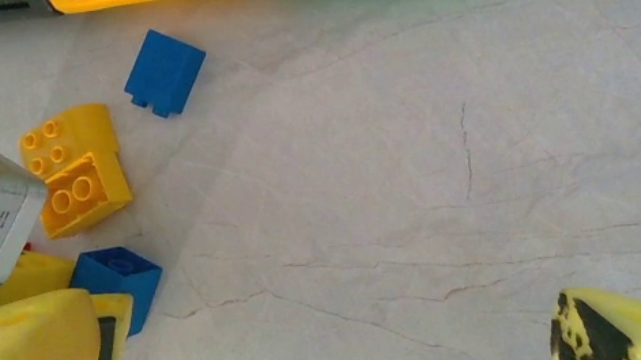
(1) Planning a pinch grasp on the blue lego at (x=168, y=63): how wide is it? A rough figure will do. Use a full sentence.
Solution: For the blue lego at (x=168, y=63), the width is 34 mm.
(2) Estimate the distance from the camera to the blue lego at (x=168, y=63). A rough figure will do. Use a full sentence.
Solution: The estimated depth of the blue lego at (x=168, y=63) from the camera is 293 mm.
